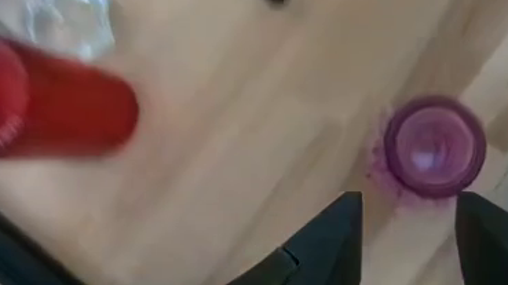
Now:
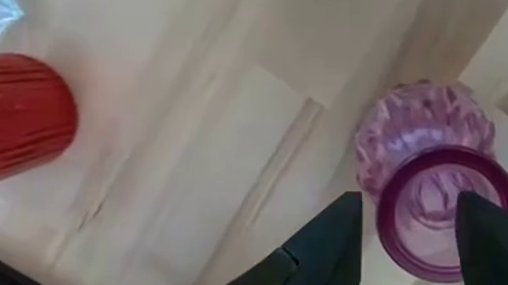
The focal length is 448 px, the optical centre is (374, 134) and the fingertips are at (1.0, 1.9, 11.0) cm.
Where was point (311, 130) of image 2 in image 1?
[327, 145]
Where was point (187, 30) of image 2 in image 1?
[237, 63]
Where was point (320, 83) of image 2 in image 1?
[337, 108]
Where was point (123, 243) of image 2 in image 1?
[152, 235]
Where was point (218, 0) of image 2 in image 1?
[264, 41]
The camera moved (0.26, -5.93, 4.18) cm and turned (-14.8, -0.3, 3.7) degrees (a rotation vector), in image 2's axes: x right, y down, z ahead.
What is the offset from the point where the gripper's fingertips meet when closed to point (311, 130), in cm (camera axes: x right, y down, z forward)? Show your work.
Match in image 1: (327, 145)
Lens distortion: small
Corrected for the turn = (327, 145) rotated by (14.8, 0.3, -3.7) degrees = (325, 31)
Parallax in y = 31 - 130 = -99 px
Pixels from centre = 31 - 134 = -103 px
Depth = (focal length * move down - pixels from centre * move ahead) / parallax = (448 * (-5.93) - (-103) * 4.18) / (-99) = (-2656.64 - (-430.54)) / (-99) = -2226.1 / (-99) = 22.5 cm
Right of the camera = (x - centre x) * depth / focal length = (311 - 374) * 22.5 / 448 = -3.2 cm
Down from the camera = (y - centre y) * depth / focal length = (130 - 134) * 22.5 / 448 = -0.2 cm
From the fingertips = (right, down, depth) - fingertips = (-3.2, -0.2, 22.5) - (1.0, 1.9, 11.0) = (-4.2, -2.1, 11.5) cm
Between the fingers? no
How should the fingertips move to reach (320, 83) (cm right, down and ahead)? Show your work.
Match in image 1: (337, 108)
Lens distortion: small
Corrected for the turn = (337, 108) rotated by (14.8, 0.3, -3.7) degrees = (332, -10)
Parallax in y = -10 - 83 = -93 px
Pixels from centre = -10 - 134 = -144 px
Depth = (focal length * move down - pixels from centre * move ahead) / parallax = (448 * (-5.93) - (-144) * 4.18) / (-93) = (-2656.64 - (-601.92)) / (-93) = -2054.72 / (-93) = 22.1 cm
Right of the camera = (x - centre x) * depth / focal length = (320 - 374) * 22.1 / 448 = -2.7 cm
Down from the camera = (y - centre y) * depth / focal length = (83 - 134) * 22.1 / 448 = -2.5 cm
From the fingertips = (right, down, depth) - fingertips = (-2.7, -2.5, 22.1) - (1.0, 1.9, 11.0) = (-3.7, -4.4, 11.1) cm
Between the fingers? no
